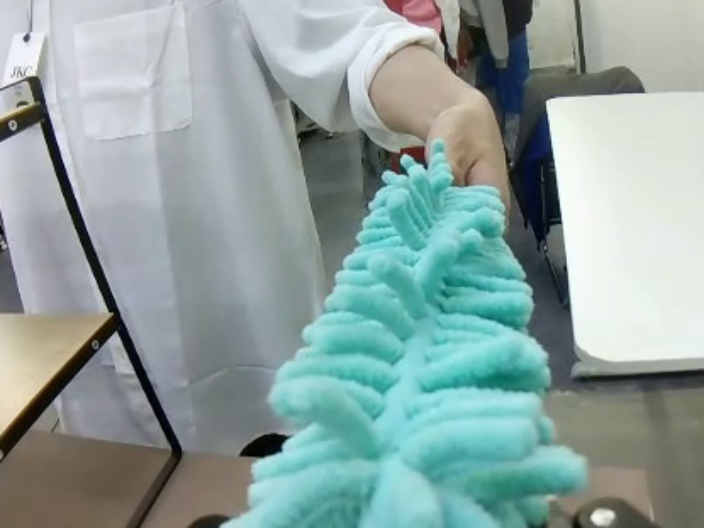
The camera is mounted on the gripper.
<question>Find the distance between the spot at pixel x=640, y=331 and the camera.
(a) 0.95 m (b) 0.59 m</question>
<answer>b</answer>
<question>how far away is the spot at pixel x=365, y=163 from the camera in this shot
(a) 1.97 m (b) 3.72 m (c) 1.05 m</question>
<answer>b</answer>
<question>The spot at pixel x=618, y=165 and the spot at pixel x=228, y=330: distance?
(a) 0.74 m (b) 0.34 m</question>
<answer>a</answer>
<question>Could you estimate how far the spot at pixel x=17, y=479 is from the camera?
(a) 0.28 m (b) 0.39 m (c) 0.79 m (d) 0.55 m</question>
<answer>d</answer>
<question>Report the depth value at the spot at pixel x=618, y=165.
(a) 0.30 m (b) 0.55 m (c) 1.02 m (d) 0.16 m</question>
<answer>c</answer>
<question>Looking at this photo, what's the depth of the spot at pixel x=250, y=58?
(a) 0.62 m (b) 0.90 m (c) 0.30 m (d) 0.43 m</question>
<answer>a</answer>
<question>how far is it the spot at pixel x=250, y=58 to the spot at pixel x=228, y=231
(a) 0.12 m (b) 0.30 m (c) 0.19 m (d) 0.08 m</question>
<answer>c</answer>
